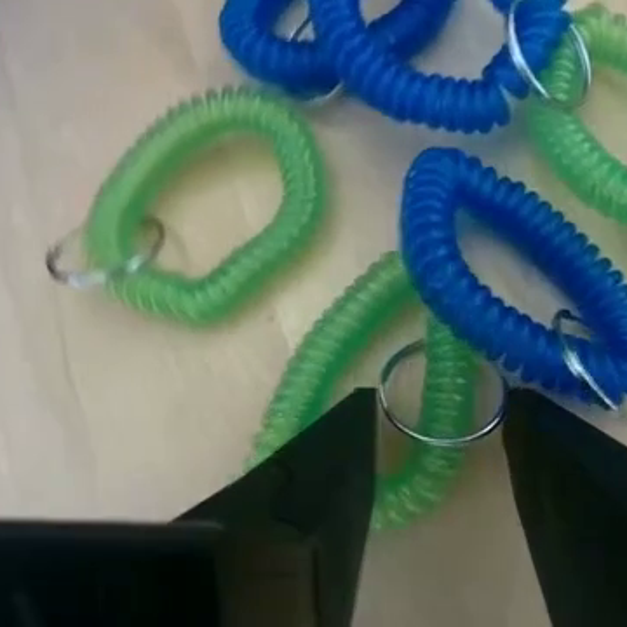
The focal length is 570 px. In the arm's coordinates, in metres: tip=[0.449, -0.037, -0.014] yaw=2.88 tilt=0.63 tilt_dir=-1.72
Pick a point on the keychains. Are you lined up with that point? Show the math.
Keychains: at (521, 194)
Where the gripper would land if lowered vertically: (438, 417)
Offset right in the image ≈ 0.014 m
Offset up in the image ≈ 0.033 m
Image right, in the arm's axes = (cos(yaw), sin(yaw)) = (cos(2.88), sin(2.88)) = (-0.966, 0.259)
Image up, in the arm's axes = (-sin(yaw), cos(yaw)) = (-0.259, -0.966)
Move = offset right · image right + offset up · image up = 0.014 · (-0.966, 0.259) + 0.033 · (-0.259, -0.966) = (-0.022, -0.028) m
Goal = tip + move = (0.449, -0.037) + (-0.022, -0.028) = (0.427, -0.065) m
Distance to move = √((-0.022)² + (-0.028)²) = 0.036 m
Lined up (within 0.02 m)? 0.036 ≥ 0.02, so no
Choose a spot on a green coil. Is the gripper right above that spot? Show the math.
Green coil: at (331, 373)
Where the gripper would land if lowered vertically: (438, 417)
Offset right in the image ≈ -0.017 m
Offset up in the image ≈ 0.006 m
Image right, in the arm's axes = (cos(yaw), sin(yaw)) = (cos(2.88), sin(2.88)) = (-0.966, 0.259)
Image up, in the arm's axes = (-sin(yaw), cos(yaw)) = (-0.259, -0.966)
Move = offset right · image right + offset up · image up = -0.017 · (-0.966, 0.259) + 0.006 · (-0.259, -0.966) = (0.015, -0.010) m
Goal = tip + move = (0.449, -0.037) + (0.015, -0.010) = (0.464, -0.047) m
Distance to move = √(0.015² + (-0.010)²) = 0.018 m
Lined up (within 0.02 m)? 0.018 < 0.02, so yes
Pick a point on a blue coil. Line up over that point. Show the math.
Blue coil: at (521, 281)
Where the gripper would land if lowered vertically: (438, 417)
Offset right in the image ≈ 0.015 m
Offset up in the image ≈ 0.022 m
Image right, in the arm's axes = (cos(yaw), sin(yaw)) = (cos(2.88), sin(2.88)) = (-0.966, 0.259)
Image up, in the arm's axes = (-sin(yaw), cos(yaw)) = (-0.259, -0.966)
Move = offset right · image right + offset up · image up = 0.015 · (-0.966, 0.259) + 0.022 · (-0.259, -0.966) = (-0.020, -0.017) m
Goal = tip + move = (0.449, -0.037) + (-0.020, -0.017) = (0.429, -0.054) m
Distance to move = √((-0.020)² + (-0.017)²) = 0.026 m
Lined up before the move (within 0.02 m)? 0.026 ≥ 0.02, so no
